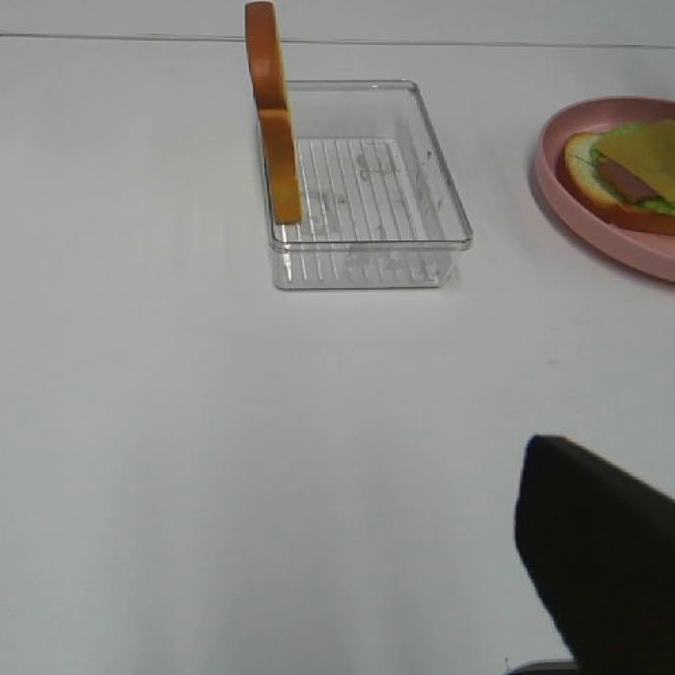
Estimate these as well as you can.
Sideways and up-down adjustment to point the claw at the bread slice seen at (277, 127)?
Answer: 31 mm to the right, then 21 mm up
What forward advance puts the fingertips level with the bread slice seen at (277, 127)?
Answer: 369 mm
